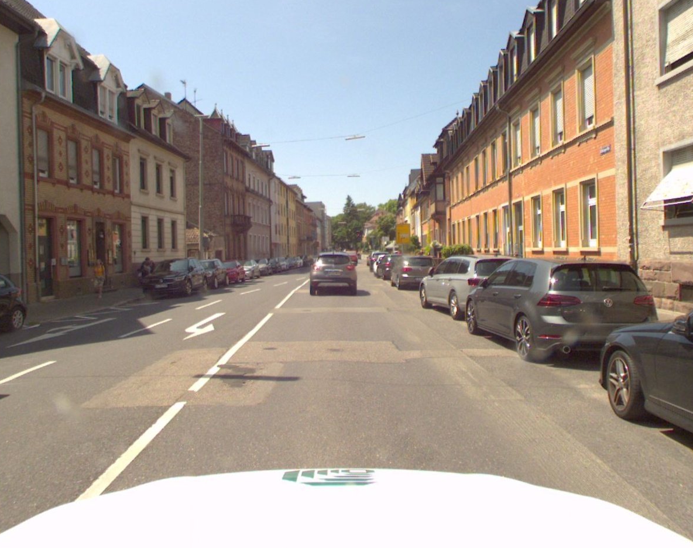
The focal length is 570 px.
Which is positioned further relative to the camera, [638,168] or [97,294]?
[97,294]

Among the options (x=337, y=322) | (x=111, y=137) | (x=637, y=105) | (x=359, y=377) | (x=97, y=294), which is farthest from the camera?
(x=111, y=137)

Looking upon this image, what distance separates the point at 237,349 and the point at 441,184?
4068 centimetres

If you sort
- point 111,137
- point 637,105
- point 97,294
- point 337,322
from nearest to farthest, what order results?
point 337,322
point 637,105
point 97,294
point 111,137

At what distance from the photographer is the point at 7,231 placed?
19.2 meters

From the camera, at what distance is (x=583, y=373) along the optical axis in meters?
7.07

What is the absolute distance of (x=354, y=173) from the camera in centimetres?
5979

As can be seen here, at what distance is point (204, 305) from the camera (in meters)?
17.4

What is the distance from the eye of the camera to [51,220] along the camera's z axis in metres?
21.7

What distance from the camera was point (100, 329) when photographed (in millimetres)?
12605

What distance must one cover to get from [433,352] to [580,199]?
1048 centimetres

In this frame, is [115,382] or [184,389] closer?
[184,389]

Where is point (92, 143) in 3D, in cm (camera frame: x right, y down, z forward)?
(-1151, -577, 2476)

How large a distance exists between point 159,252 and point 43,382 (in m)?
26.9

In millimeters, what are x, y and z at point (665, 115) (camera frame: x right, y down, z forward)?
(6693, -3315, 12218)

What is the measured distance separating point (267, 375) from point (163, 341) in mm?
4044

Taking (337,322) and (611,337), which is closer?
(611,337)

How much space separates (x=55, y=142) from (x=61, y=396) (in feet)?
62.1

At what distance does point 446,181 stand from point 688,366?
143ft

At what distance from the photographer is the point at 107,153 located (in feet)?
86.5

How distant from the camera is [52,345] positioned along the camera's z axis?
1035 cm

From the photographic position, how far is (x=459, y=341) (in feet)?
31.5

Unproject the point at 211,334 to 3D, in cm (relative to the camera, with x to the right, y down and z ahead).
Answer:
(-261, 113, 1075)
